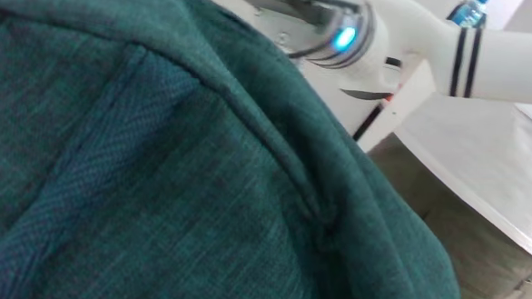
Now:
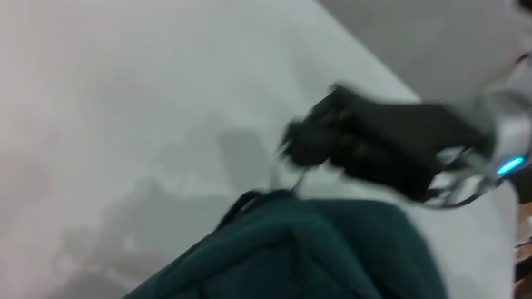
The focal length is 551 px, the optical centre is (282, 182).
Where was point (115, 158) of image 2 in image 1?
out of view
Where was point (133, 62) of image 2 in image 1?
out of view
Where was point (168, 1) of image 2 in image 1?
out of view
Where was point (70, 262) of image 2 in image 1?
out of view
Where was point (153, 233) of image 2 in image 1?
out of view
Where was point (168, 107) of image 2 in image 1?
out of view
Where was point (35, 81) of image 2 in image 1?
out of view
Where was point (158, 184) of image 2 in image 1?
out of view
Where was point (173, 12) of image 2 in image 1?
out of view
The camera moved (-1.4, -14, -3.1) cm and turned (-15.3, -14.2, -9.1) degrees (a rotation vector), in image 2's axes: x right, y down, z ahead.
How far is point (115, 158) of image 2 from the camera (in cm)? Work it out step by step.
Match in image 1: out of view, so can't triangulate
Depth ≈ 40.7 cm
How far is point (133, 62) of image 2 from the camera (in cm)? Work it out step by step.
Match in image 1: out of view, so can't triangulate
Depth ≈ 47.5 cm
